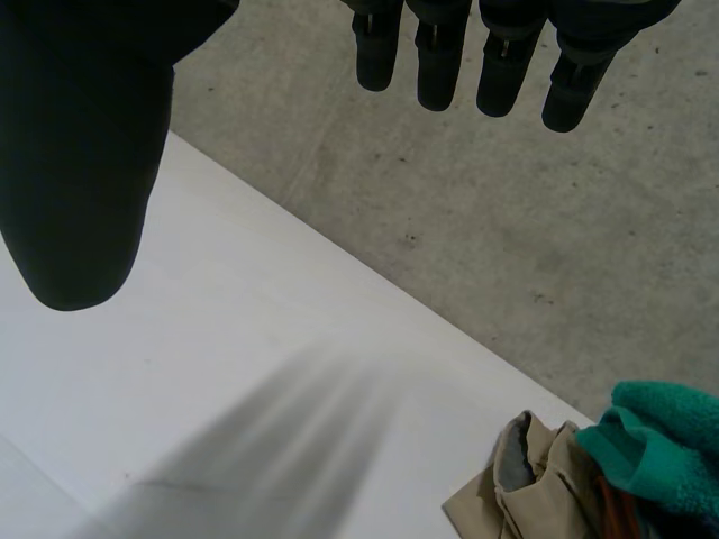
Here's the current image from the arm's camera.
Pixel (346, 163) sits 691 millimeters from the camera.
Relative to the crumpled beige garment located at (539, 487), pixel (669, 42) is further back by 274 millimeters.
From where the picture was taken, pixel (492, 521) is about 289 millimeters away.
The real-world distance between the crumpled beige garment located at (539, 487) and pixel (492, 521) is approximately 47 millimeters.
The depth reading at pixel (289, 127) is 710 millimeters.
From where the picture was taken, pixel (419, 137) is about 650 millimeters away.
